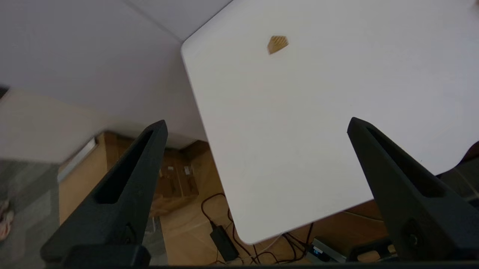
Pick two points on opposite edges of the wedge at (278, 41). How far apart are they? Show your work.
Real size: about 4.9 cm
Opposite edges: (267, 47), (287, 38)
Apparent size = sqrt((287 - 267)^2 + (47 - 38)^2) = 22 px
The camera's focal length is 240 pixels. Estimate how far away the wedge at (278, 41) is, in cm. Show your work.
Depth = focal length * real size / apparent size = 240 * 4.9 / 22 = 53.5 cm
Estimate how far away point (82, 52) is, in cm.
65.6
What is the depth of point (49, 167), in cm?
243.7
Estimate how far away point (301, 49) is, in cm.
52.9
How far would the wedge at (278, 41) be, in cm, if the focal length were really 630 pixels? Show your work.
Depth = focal length * real size / apparent size = 630 * 4.9 / 22 = 140.3 cm
